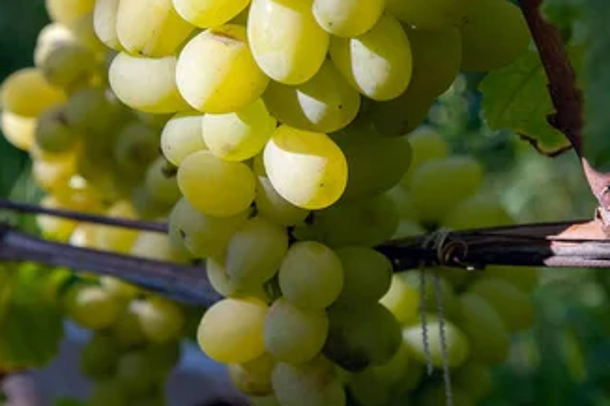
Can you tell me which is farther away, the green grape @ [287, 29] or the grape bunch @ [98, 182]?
The grape bunch

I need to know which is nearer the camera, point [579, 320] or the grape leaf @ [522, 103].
The grape leaf @ [522, 103]

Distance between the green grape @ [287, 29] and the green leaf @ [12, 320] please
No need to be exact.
Approximately 23 cm

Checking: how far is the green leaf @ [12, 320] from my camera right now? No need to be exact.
Approximately 58 cm

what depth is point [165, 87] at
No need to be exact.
Approximately 41 cm

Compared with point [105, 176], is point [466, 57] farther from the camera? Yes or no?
No

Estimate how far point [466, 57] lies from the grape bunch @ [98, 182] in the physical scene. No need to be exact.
Approximately 16 cm

